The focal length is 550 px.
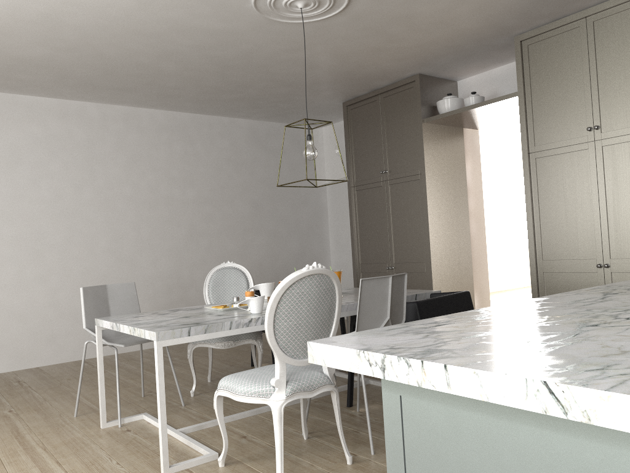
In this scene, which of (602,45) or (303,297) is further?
(602,45)

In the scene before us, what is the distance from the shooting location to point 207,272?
5747mm

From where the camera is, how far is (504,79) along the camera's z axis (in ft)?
15.7

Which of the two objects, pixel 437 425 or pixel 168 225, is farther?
pixel 168 225

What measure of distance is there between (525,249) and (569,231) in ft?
19.2

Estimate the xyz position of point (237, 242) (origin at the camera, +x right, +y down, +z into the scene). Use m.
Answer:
(-0.85, 0.06, 5.99)

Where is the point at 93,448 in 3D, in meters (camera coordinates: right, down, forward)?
(-1.05, 1.00, 2.59)

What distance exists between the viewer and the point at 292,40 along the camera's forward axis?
3.90 meters

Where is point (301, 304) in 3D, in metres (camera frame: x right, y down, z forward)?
(-0.05, 0.26, 2.08)

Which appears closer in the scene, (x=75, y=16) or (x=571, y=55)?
(x=75, y=16)

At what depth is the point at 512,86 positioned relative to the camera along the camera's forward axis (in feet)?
15.5

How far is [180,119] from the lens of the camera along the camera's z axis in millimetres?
5660

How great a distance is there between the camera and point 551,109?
3911mm

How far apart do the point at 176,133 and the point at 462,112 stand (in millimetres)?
2867

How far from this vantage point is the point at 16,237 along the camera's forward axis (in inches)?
184

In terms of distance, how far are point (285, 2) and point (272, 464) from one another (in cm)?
253

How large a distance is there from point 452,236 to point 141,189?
303 cm

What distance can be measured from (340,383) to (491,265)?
5915mm

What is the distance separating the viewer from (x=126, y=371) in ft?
14.2

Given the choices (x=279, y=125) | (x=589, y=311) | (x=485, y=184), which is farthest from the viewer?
(x=485, y=184)

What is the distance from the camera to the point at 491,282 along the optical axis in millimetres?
8756

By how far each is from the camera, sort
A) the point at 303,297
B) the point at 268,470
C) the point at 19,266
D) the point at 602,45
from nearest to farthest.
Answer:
the point at 303,297, the point at 268,470, the point at 602,45, the point at 19,266

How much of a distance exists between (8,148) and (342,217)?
3547 millimetres
